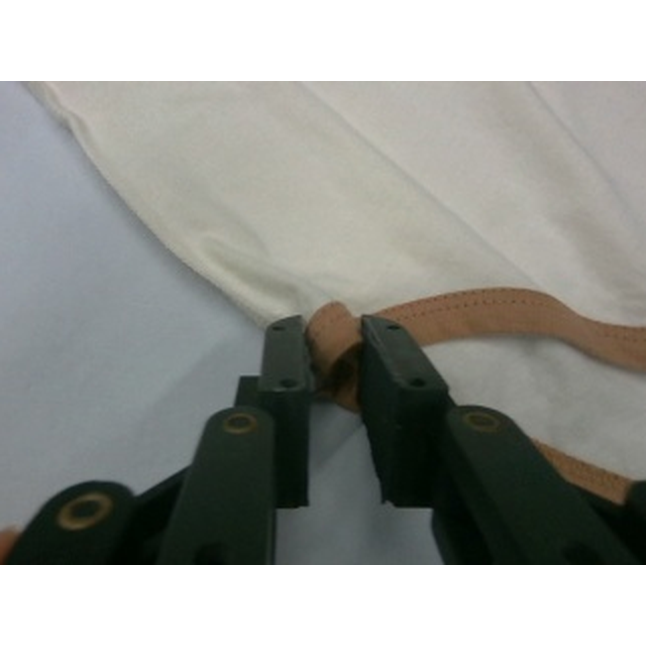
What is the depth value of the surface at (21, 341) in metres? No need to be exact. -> 0.11 m
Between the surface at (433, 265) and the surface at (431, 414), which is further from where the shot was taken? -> the surface at (433, 265)
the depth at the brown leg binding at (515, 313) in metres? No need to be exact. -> 0.11 m
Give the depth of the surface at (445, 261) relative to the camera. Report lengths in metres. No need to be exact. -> 0.12 m
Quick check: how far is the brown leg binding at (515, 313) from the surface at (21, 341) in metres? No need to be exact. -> 0.13 m
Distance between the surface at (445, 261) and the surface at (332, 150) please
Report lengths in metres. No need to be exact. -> 0.05 m
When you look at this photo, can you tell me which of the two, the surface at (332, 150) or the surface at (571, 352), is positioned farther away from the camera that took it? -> the surface at (332, 150)
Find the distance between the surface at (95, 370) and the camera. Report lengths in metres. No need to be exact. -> 0.11 m
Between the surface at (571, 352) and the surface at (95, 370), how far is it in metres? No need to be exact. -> 0.12 m
